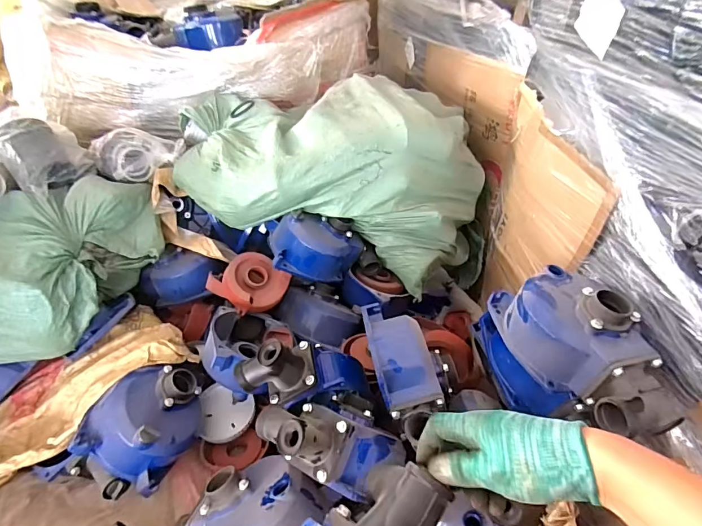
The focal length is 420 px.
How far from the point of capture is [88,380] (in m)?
0.893

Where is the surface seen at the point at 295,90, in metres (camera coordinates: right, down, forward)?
(-0.174, -0.547, 1.315)

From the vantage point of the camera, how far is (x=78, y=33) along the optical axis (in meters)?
1.203

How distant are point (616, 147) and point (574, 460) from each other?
565 millimetres

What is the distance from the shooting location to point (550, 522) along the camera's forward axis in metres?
0.737

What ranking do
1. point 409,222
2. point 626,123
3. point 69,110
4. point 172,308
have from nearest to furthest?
1. point 626,123
2. point 409,222
3. point 172,308
4. point 69,110

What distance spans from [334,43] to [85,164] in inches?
31.26

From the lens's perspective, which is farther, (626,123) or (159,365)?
(159,365)

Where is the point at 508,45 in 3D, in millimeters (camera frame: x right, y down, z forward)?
(417, -575, 1102)

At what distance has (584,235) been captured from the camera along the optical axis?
76.7 cm

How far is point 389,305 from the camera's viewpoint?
1.081 metres

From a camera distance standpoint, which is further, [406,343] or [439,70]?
[439,70]

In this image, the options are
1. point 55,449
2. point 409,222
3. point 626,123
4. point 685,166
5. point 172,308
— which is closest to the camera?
point 685,166

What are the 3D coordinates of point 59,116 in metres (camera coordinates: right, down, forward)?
(-0.893, -0.449, 1.273)

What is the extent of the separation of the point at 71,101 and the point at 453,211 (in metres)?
1.186

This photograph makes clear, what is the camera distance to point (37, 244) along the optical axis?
890 mm

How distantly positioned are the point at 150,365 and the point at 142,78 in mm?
857

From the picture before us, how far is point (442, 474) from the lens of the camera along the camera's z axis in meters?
0.378

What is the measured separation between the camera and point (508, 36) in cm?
109.3

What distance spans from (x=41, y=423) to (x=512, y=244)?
3.667 ft

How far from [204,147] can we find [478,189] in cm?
74.7

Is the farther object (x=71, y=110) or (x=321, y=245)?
(x=71, y=110)

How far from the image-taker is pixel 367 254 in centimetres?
113.0
